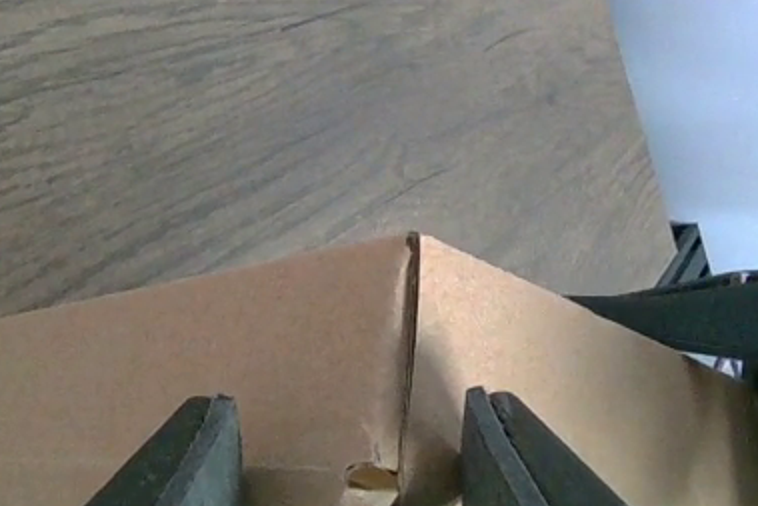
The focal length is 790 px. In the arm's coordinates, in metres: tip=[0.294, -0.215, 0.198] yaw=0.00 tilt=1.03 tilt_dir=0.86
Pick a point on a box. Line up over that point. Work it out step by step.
Box: pixel (99, 409)
Spot straight below the gripper: (350, 440)
Offset right in the image ≈ -0.002 m
Offset up in the image ≈ 0.003 m
Image right, in the arm's axes = (cos(yaw), sin(yaw)) = (cos(0.00), sin(0.00)) = (1.000, 0.000)
Image up, in the arm's axes = (-sin(yaw), cos(yaw)) = (0.000, 1.000)
Move = offset right × image right + offset up × image up = -0.002 × (1.000, 0.000) + 0.003 × (0.000, 1.000) = (-0.002, 0.003) m
Target = tip + move = (0.294, -0.215) + (-0.002, 0.003) = (0.292, -0.212) m
Length of the move = √((-0.002)² + 0.003²) = 0.004 m
Lined up already (within 0.02 m)? 0.004 < 0.02, so yes
